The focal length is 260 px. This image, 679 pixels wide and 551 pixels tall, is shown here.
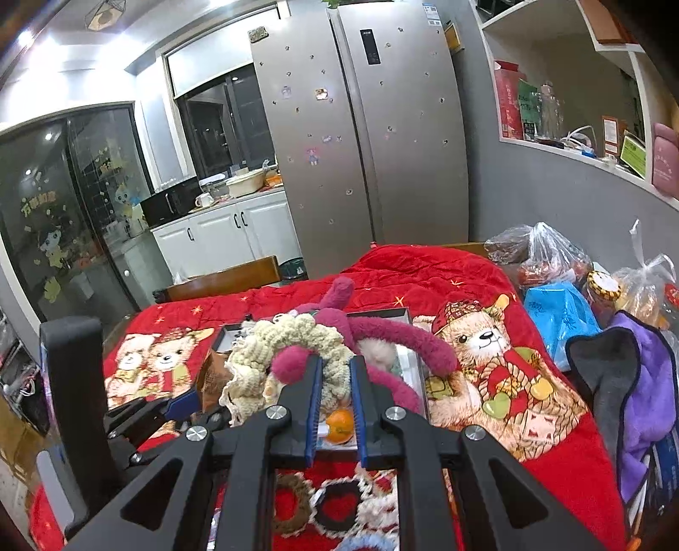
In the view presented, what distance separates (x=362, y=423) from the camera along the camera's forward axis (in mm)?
75

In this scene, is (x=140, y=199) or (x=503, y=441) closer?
(x=503, y=441)

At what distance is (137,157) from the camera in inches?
64.55

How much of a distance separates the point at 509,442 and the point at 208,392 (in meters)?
0.305

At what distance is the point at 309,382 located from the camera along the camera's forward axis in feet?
0.307

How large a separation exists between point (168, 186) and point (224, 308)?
1.737 metres

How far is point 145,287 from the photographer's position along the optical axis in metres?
1.842

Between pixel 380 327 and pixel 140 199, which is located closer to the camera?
pixel 380 327

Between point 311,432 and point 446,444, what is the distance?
0.042 m

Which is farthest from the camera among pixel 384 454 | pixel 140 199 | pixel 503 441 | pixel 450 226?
pixel 140 199

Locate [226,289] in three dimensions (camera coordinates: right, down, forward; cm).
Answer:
(-30.6, -0.8, 69.9)

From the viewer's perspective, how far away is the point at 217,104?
1.624 meters

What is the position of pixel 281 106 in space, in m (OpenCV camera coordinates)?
(-0.236, -0.833, 0.929)

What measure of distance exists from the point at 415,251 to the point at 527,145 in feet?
2.064

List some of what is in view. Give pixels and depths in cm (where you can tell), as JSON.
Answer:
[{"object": "cream hair tie", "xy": [287, 351]}, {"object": "dark glass door", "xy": [37, 204]}, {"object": "big silver fridge", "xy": [364, 140], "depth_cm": 100.9}]

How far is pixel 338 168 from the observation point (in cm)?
109.5

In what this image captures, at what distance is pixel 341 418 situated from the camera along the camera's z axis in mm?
247

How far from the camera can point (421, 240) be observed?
125.3 cm
